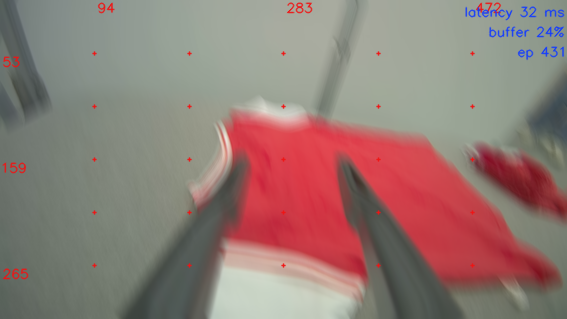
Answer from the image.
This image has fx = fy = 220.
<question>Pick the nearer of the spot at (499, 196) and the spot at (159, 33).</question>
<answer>the spot at (499, 196)</answer>
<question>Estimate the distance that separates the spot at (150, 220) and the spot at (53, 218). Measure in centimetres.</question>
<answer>roughly 8.5 cm</answer>
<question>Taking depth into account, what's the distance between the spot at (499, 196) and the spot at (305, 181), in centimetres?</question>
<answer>roughly 35.9 cm</answer>
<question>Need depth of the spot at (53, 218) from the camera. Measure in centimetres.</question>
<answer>roughly 18.6 cm</answer>
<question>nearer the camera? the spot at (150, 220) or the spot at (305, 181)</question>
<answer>the spot at (150, 220)</answer>
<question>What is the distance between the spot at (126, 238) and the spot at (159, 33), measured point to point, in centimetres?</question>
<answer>roughly 65.3 cm</answer>
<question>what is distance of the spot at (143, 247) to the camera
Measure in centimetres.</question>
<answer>roughly 18.5 cm</answer>
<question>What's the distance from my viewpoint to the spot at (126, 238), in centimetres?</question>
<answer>roughly 18.7 cm</answer>
